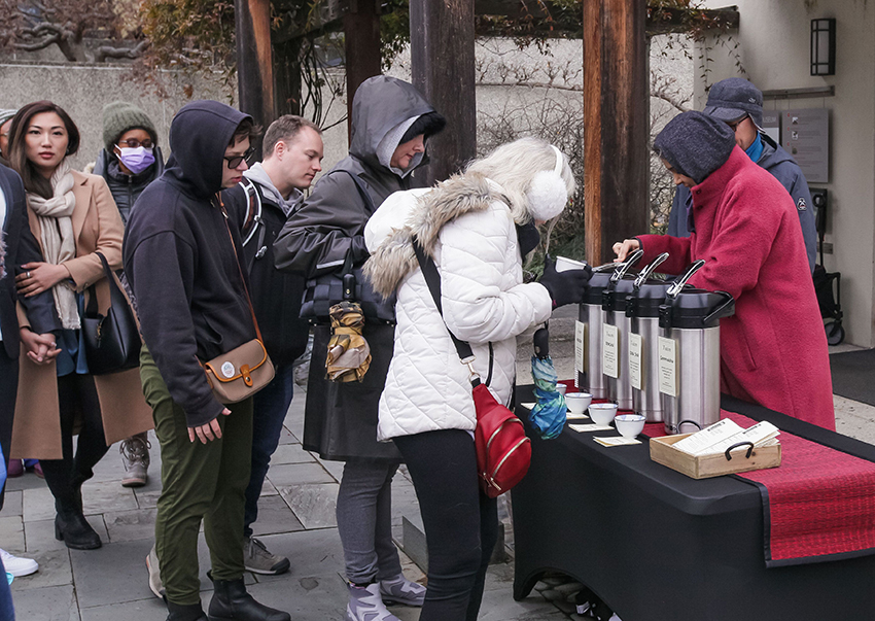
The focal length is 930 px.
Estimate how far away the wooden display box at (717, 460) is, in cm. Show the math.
Edges: (650, 456), (781, 456)
Physical size ≈ 31.3 cm
Size in pixels = 781 - 650 = 131 px
Distance = focal length · physical size / size in pixels = 930 · 31.3 / 131 = 222.2 cm
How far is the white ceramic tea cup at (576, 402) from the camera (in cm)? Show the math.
Edges: (564, 399), (592, 399)
Physical size ≈ 8.4 cm
Size in pixels = 592 - 564 = 28 px
Distance = focal length · physical size / size in pixels = 930 · 8.4 / 28 = 279.0 cm
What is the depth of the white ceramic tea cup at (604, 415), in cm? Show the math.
Edges: (588, 410), (617, 410)
Physical size ≈ 8.4 cm
Size in pixels = 617 - 588 = 29 px
Distance = focal length · physical size / size in pixels = 930 · 8.4 / 29 = 269.4 cm
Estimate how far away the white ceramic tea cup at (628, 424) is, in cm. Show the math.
Edges: (614, 421), (645, 421)
Physical size ≈ 8.5 cm
Size in pixels = 645 - 614 = 31 px
Distance = focal length · physical size / size in pixels = 930 · 8.5 / 31 = 255.0 cm
